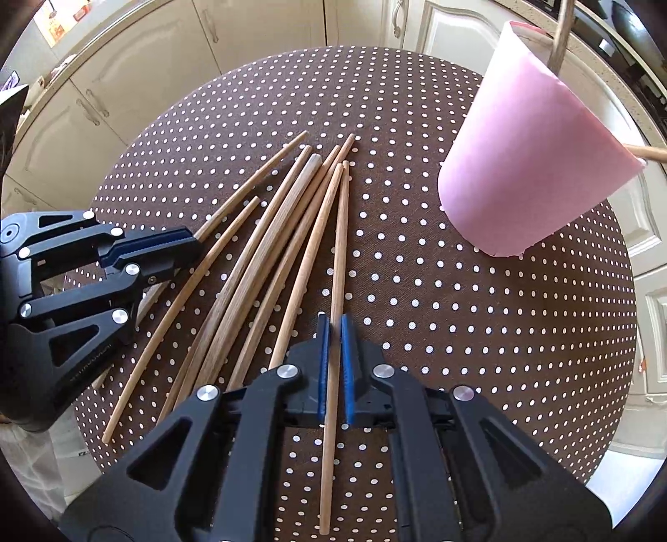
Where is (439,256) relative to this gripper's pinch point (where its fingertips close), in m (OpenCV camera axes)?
(0.055, -0.037, 0.001)

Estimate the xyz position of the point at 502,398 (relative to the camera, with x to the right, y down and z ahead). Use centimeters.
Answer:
(9.6, 8.0, 10.7)

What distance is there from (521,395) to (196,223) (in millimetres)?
224

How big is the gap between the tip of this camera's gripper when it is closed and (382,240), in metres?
0.052

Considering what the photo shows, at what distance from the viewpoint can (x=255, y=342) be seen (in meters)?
0.116

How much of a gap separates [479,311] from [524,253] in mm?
53

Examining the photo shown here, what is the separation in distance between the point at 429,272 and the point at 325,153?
95 mm

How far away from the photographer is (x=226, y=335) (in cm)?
11.5

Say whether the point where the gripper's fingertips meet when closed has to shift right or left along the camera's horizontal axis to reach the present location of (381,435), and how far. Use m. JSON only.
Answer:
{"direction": "right", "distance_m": 0.023}

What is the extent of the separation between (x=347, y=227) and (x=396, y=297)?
44 millimetres

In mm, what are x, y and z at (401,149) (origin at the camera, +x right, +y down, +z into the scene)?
(44, -70, 153)

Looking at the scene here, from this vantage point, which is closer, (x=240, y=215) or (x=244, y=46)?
(x=240, y=215)

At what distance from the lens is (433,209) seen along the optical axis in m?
0.138

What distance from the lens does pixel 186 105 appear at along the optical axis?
178 mm

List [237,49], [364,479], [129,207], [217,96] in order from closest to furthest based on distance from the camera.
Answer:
[364,479] → [129,207] → [217,96] → [237,49]

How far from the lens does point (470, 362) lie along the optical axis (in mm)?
116

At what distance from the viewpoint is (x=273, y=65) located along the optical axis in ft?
0.616

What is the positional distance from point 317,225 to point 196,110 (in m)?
0.163

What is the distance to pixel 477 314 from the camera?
0.123 m

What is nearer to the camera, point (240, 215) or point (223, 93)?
point (240, 215)

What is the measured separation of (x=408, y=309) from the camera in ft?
0.407

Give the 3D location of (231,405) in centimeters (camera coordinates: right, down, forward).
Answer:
(-3.3, 4.8, 7.0)

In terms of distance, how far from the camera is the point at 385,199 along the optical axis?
5.58 inches

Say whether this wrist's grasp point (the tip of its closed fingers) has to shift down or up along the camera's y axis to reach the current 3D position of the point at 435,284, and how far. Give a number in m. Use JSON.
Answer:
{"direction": "up", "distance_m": 0.023}

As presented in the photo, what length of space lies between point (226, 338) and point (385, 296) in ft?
0.267

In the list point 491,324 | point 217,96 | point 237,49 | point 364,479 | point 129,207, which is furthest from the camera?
point 237,49
